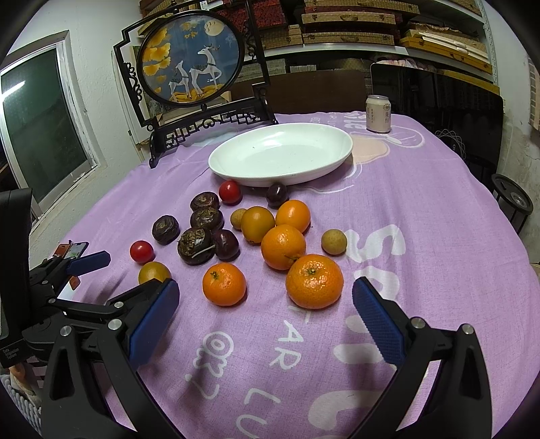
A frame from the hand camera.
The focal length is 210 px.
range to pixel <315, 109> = 107 centimeters
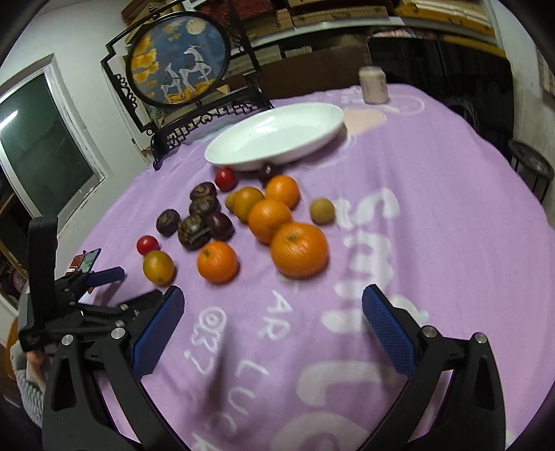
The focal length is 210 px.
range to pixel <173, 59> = 40 centimeters
